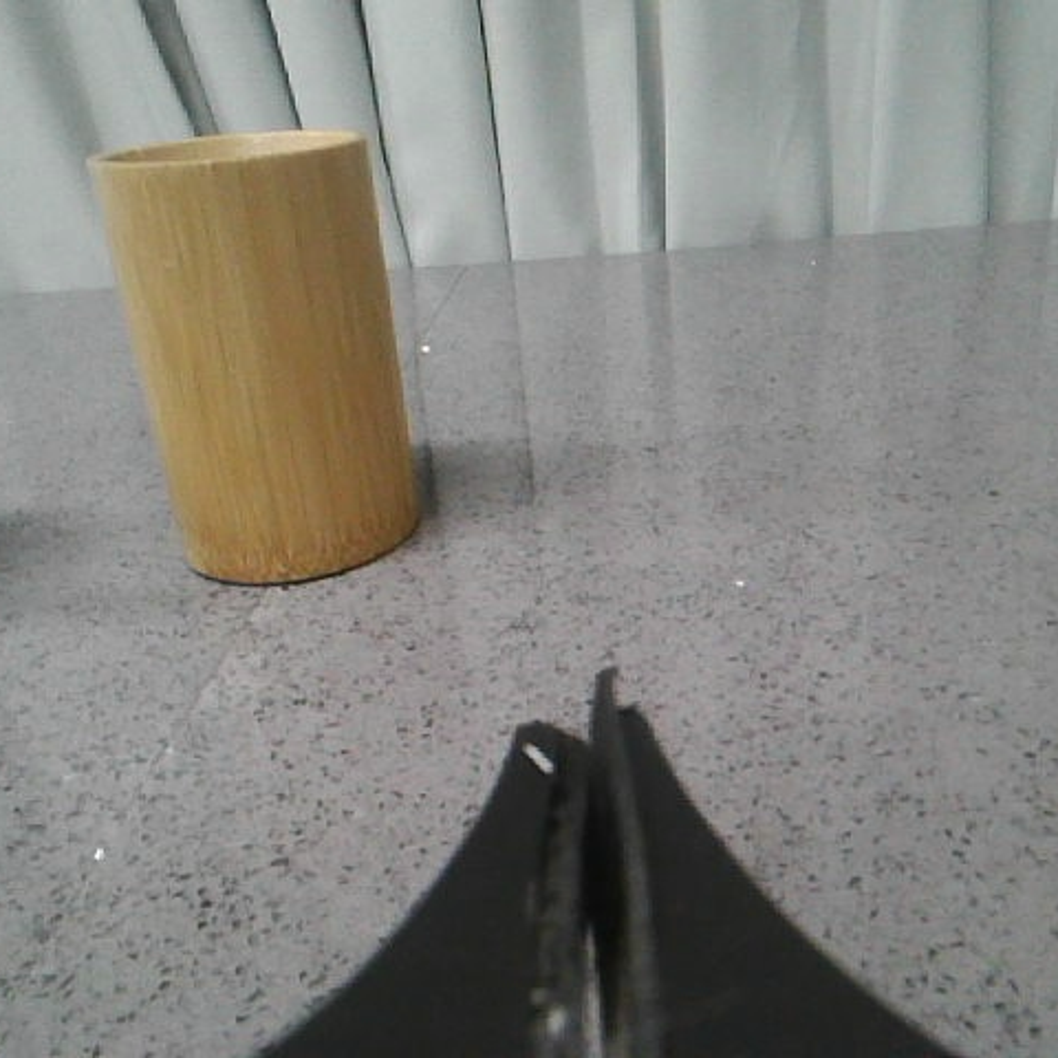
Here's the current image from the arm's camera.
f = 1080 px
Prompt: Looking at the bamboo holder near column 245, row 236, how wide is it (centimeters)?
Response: 7.5 cm

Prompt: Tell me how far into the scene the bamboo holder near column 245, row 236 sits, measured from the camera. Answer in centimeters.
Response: 30.1 cm

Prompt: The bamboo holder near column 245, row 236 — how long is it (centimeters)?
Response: 14.8 cm

